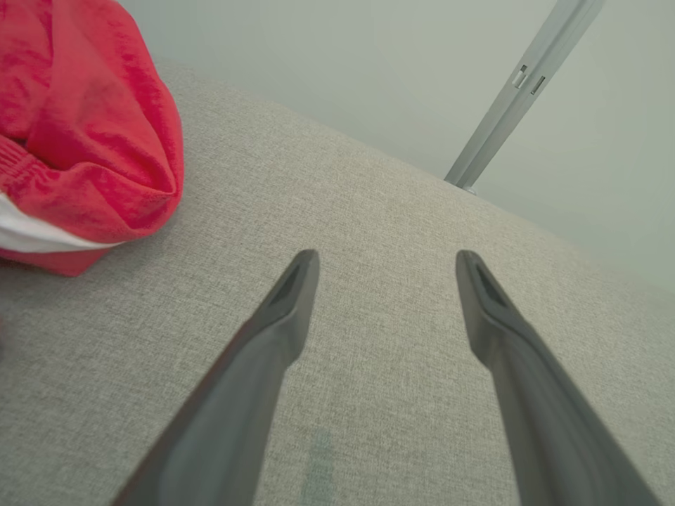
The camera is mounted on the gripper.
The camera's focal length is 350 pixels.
the spot at column 190, row 83 vs the spot at column 384, row 450 closest:
The spot at column 384, row 450
distance the spot at column 278, row 307 to the spot at column 454, row 98:
659 millimeters
the spot at column 146, row 221 to the spot at column 569, row 182 dist:
787 millimeters
range to the spot at column 278, row 307:
83 millimeters
farther target (the spot at column 146, row 221, the spot at column 320, row 202):
The spot at column 320, row 202
range to the spot at column 569, row 182:
678 millimeters
est. distance the spot at column 384, row 450 to the spot at column 190, row 83:
366 millimeters
distance from camera to the spot at column 454, row 98:
617 millimeters
